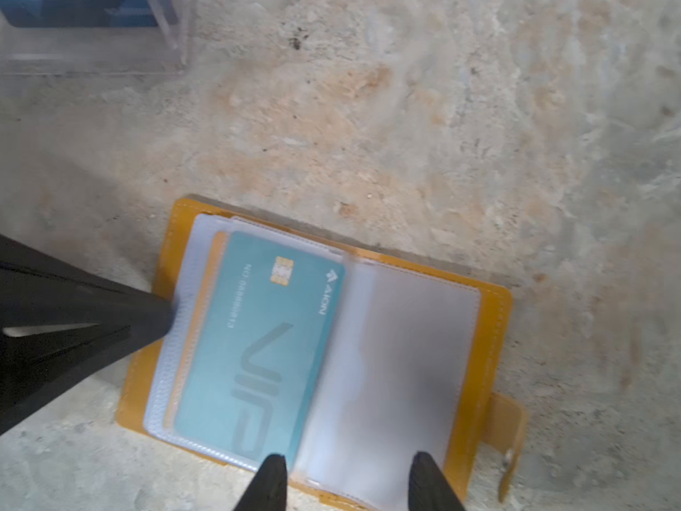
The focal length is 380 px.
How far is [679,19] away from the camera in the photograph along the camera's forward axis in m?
0.180

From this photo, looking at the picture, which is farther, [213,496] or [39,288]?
[213,496]

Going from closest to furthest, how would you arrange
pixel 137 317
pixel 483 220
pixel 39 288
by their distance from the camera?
pixel 39 288
pixel 137 317
pixel 483 220

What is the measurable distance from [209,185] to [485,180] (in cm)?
13.4

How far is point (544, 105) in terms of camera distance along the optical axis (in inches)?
7.11

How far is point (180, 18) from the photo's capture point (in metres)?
0.186

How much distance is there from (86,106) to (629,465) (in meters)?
0.304

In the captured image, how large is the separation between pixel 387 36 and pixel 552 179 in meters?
0.104

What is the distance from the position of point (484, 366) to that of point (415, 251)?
0.056 m

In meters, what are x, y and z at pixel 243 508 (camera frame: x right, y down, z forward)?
(-0.019, 0.047, 0.074)

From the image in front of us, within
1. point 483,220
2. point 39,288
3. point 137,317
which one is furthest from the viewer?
point 483,220

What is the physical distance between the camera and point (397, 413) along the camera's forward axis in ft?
0.532

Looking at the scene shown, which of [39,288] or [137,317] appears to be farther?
[137,317]

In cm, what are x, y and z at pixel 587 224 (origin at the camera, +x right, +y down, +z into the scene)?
(11.4, -1.3, 17.4)

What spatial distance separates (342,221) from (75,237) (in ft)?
0.440

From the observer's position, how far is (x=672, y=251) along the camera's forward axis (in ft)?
0.557

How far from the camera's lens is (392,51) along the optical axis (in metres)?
0.188

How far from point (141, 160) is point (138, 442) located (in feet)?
0.419

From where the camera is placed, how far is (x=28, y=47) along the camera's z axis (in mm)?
200

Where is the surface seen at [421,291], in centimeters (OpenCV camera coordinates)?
(3.6, 1.6, 16.7)

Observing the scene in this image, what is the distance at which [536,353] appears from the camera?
16.9 cm

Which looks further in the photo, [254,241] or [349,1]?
[349,1]

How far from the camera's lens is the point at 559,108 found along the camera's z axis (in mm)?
180
